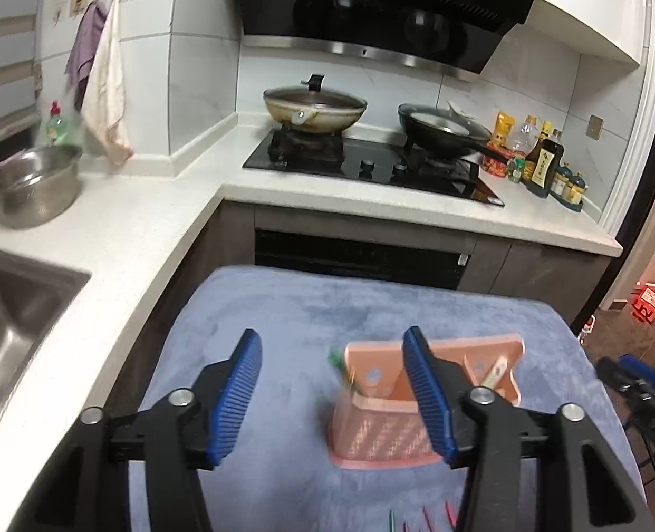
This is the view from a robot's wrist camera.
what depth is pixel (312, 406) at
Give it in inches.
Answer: 14.5
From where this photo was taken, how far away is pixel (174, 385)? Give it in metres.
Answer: 0.364
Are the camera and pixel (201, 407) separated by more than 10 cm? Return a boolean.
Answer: False
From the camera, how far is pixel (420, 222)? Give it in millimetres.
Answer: 770
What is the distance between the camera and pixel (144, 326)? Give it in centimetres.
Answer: 42.6
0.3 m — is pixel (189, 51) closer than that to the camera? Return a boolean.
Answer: False
